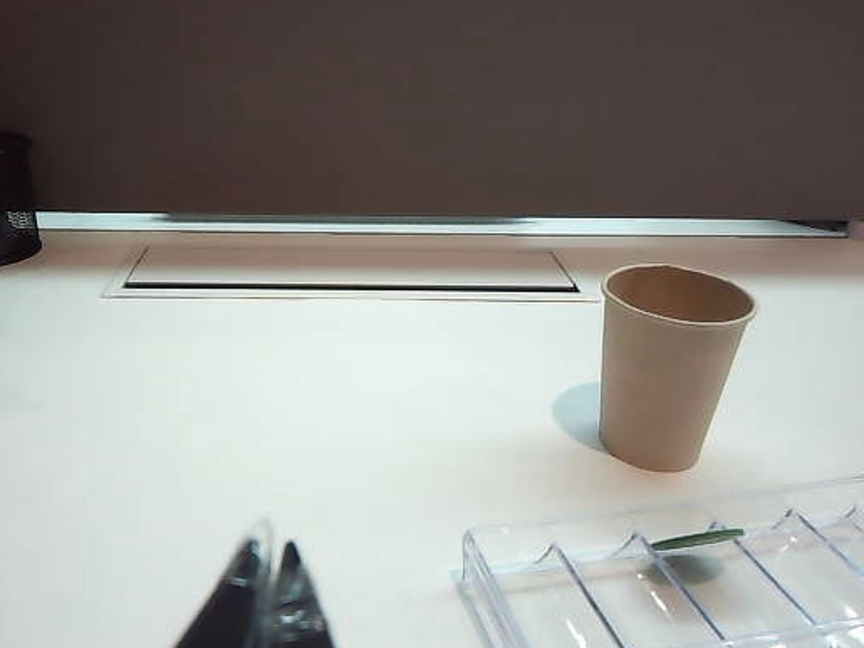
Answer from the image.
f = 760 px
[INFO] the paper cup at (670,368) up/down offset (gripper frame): 143 mm down
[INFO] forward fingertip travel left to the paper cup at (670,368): 237 mm
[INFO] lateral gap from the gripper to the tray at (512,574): 81 mm right
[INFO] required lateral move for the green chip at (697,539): Right
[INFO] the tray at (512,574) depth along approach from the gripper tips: 159 mm
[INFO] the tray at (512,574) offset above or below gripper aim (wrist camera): 195 mm down
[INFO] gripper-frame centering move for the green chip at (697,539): 155 mm right / 174 mm down
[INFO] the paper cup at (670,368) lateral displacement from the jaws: 166 mm right
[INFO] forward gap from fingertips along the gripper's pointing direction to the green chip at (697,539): 160 mm
